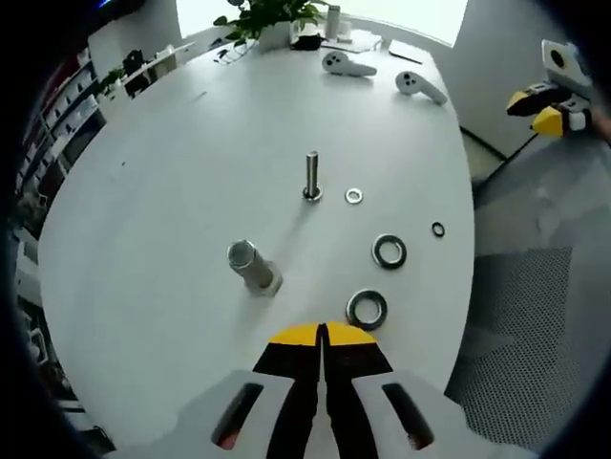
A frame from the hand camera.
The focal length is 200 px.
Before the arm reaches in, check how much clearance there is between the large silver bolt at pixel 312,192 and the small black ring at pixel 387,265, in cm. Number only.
7.1

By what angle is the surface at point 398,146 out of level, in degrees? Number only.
0

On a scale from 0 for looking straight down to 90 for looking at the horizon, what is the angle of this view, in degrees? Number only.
27

